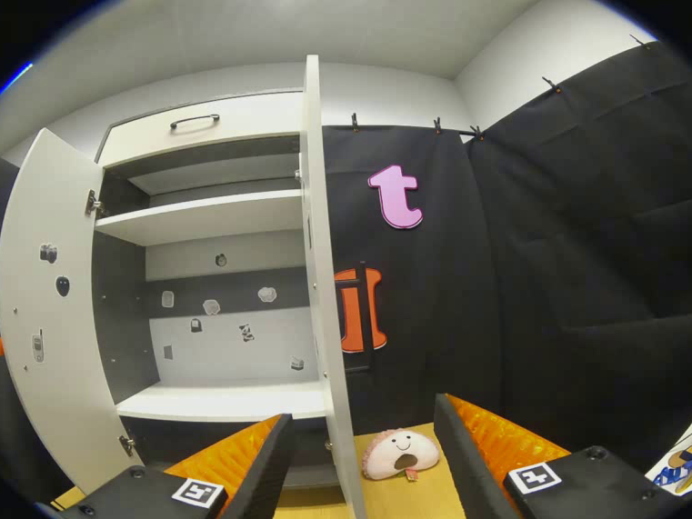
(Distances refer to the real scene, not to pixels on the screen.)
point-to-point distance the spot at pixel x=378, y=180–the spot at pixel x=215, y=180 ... 0.60 m
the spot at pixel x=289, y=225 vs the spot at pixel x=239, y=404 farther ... the spot at pixel x=289, y=225
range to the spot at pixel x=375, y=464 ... 0.59 m
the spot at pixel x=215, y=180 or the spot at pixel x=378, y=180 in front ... the spot at pixel x=215, y=180
